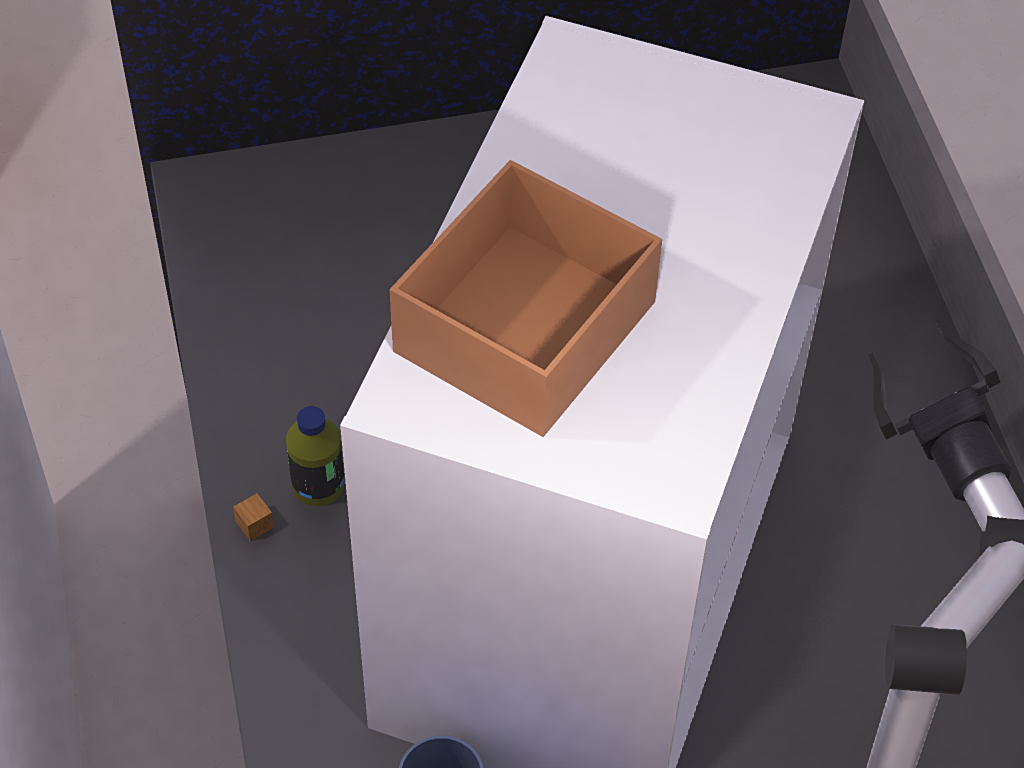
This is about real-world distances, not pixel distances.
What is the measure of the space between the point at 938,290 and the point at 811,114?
64.8cm

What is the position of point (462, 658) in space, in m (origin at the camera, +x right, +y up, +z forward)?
(-0.047, -0.259, 1.950)

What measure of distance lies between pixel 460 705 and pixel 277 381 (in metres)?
0.54

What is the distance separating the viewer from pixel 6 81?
3743 millimetres

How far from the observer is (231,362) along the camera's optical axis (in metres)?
2.42

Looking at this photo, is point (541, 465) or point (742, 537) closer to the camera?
point (541, 465)

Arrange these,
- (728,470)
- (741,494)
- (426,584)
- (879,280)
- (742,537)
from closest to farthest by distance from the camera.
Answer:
(728,470)
(426,584)
(741,494)
(742,537)
(879,280)

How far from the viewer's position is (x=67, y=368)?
3368 mm

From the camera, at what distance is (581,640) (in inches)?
72.53

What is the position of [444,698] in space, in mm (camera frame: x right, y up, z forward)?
(-66, -309, 2031)

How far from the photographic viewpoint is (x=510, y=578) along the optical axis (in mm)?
1800

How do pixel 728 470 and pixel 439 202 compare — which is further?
pixel 439 202

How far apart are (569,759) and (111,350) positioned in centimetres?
158.7

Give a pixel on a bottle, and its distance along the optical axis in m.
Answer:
(315,458), 2.233 m

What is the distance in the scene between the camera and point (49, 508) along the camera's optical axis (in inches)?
122.40

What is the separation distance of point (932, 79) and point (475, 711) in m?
2.12

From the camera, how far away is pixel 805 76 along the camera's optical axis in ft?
8.89

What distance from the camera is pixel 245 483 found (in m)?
2.32
